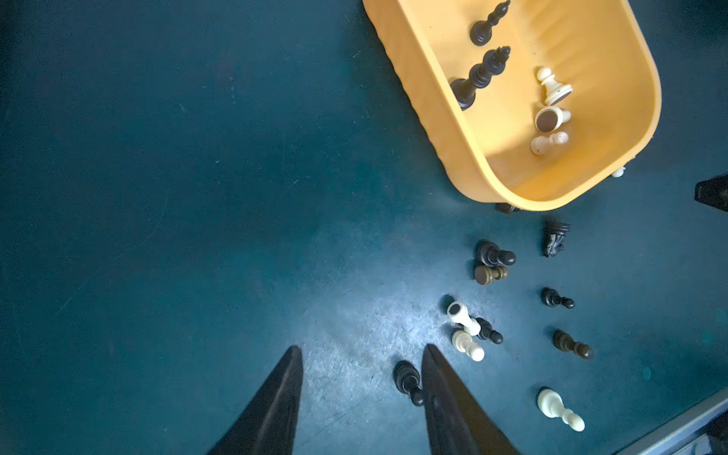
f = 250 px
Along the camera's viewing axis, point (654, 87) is 7 inches out.
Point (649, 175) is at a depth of 10 inches.
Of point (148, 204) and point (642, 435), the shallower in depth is point (148, 204).
